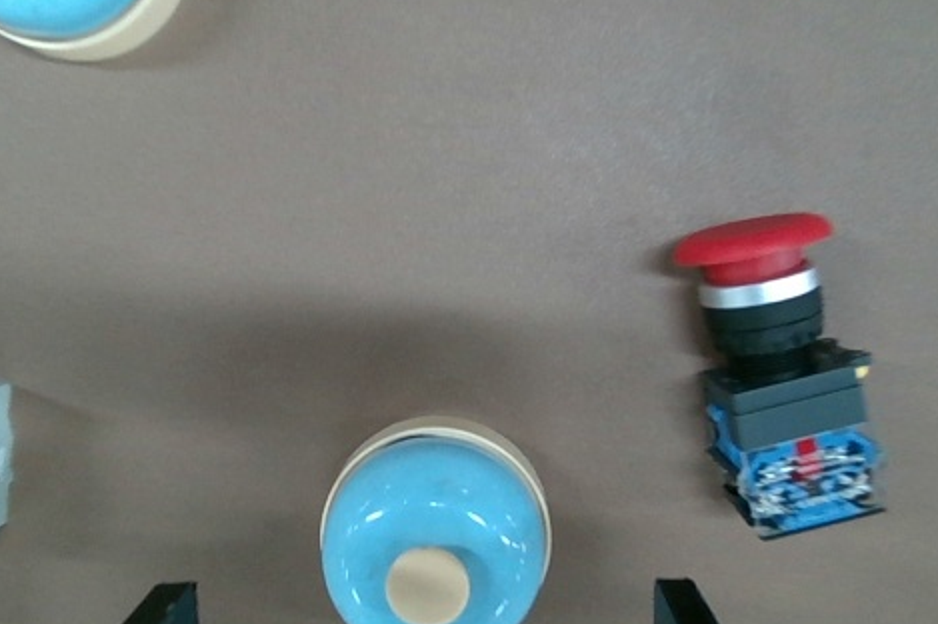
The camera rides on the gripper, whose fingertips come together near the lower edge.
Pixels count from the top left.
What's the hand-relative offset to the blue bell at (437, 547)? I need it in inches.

right by 0.1 inches; up by 0.0 inches; forward by 0.9 inches

